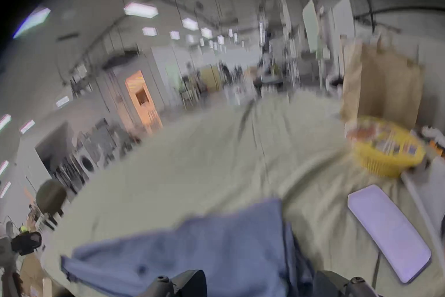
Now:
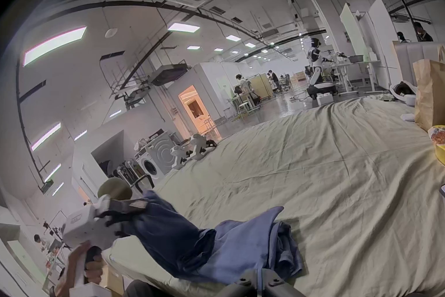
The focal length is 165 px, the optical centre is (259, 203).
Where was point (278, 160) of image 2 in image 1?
[177, 161]
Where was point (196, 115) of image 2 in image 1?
[142, 103]
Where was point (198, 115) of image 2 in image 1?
[144, 103]
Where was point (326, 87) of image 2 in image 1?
[272, 81]
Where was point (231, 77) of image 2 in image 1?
[181, 65]
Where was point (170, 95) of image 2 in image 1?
[117, 81]
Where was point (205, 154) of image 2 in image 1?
[128, 152]
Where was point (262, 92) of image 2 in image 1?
[210, 83]
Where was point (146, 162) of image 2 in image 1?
[83, 158]
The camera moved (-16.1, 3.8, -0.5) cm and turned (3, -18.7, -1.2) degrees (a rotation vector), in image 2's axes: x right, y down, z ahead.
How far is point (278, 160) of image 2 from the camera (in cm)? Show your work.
In image 1: (177, 161)
Lens distortion: too large to triangulate
Depth by eye ≈ 56.1 cm
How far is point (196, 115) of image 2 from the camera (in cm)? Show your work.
In image 1: (142, 103)
Lens distortion: too large to triangulate
Depth by eye ≈ 669.5 cm
